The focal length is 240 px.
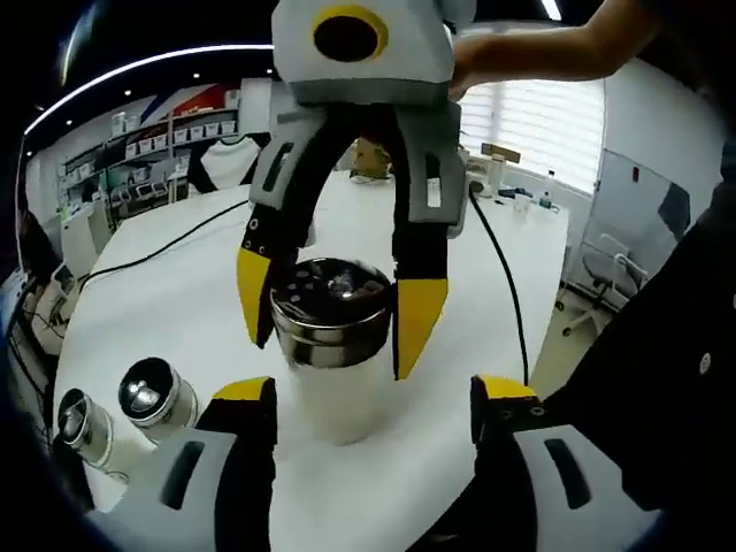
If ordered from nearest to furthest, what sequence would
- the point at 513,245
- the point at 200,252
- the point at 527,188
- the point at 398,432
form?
the point at 398,432 < the point at 200,252 < the point at 513,245 < the point at 527,188

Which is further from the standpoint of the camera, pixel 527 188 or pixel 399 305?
pixel 527 188

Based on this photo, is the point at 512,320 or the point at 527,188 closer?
the point at 512,320

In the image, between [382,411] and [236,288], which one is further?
[236,288]

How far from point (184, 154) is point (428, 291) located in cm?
516.2

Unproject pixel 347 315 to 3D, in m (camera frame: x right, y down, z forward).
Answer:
(-0.011, 0.016, 0.091)

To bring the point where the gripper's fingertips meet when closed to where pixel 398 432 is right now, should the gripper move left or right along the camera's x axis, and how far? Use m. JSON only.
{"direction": "right", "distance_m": 0.020}

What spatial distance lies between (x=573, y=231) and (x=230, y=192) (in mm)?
2435

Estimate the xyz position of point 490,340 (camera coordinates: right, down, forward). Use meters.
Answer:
(0.130, 0.076, 0.246)

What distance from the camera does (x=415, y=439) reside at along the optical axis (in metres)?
0.15

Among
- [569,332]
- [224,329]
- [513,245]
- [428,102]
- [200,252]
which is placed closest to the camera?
[428,102]

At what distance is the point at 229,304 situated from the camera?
0.870 ft

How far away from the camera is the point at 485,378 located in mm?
99

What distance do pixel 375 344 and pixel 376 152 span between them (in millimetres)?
1075

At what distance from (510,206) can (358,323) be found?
109.9 centimetres

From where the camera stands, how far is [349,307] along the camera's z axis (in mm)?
94

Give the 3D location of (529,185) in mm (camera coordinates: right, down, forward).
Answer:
(1433, -825, 1826)

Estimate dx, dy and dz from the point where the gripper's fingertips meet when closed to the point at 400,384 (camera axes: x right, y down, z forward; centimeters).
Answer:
(2.4, 4.7, 7.3)

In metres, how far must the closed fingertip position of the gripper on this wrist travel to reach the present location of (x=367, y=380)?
0.01

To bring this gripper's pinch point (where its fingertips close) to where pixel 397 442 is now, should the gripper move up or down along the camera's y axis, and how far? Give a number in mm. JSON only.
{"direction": "down", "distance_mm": 75}

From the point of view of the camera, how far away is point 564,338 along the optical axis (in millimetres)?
1261

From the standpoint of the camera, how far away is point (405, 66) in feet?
0.22

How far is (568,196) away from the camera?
154.0 cm

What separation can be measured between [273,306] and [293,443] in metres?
0.12

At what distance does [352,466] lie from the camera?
12.9 cm

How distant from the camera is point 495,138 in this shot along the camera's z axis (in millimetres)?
1991

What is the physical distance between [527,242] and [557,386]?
99.7 centimetres
